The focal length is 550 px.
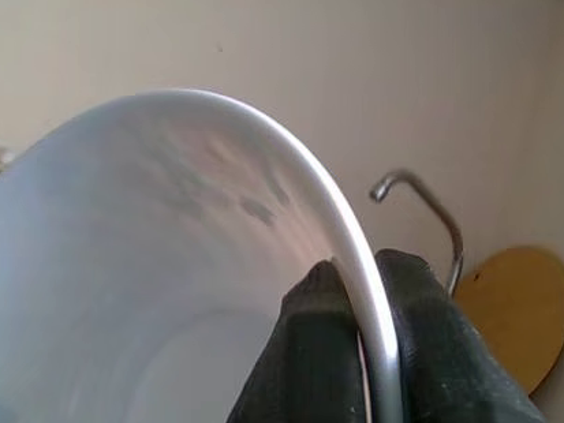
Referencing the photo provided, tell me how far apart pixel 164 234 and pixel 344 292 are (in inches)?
3.19

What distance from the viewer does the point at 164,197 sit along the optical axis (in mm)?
137

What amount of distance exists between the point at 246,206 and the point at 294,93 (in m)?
0.811

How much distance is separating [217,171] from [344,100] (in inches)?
32.61

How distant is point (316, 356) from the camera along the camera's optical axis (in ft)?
0.205

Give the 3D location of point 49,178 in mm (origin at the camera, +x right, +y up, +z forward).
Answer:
(-55, 8, 135)

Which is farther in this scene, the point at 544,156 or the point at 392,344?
the point at 544,156

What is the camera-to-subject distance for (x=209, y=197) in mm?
132

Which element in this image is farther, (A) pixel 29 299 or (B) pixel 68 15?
(B) pixel 68 15

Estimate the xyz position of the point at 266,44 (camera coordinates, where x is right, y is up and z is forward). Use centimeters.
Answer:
(-2.4, 27.1, 91.4)

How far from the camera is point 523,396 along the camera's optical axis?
6.0 cm

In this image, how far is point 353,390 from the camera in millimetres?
60

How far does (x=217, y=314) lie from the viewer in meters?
0.147

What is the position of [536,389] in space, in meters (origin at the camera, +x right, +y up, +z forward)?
(0.324, -0.227, 0.676)

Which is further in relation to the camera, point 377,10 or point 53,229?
point 377,10

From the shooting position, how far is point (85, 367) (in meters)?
0.153

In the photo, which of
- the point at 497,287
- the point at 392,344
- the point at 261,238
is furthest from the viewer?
the point at 497,287

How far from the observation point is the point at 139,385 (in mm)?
154

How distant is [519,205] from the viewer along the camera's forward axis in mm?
883

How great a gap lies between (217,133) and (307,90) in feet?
2.717

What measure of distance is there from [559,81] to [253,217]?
935 millimetres

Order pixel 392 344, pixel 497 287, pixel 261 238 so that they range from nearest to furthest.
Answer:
pixel 392 344 < pixel 261 238 < pixel 497 287

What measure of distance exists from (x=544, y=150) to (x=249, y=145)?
884mm
